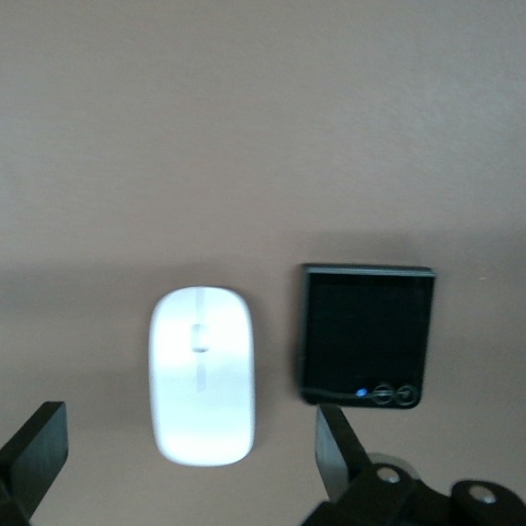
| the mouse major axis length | 4.2 inches |
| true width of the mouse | 2.3 inches |
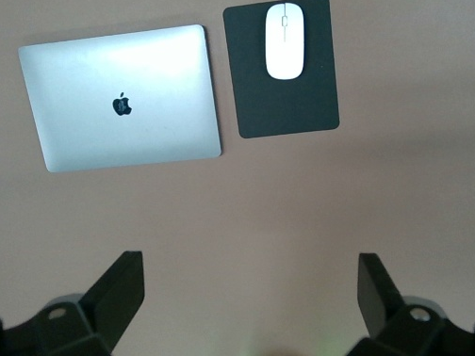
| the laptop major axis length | 12.0 inches |
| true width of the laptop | 8.3 inches |
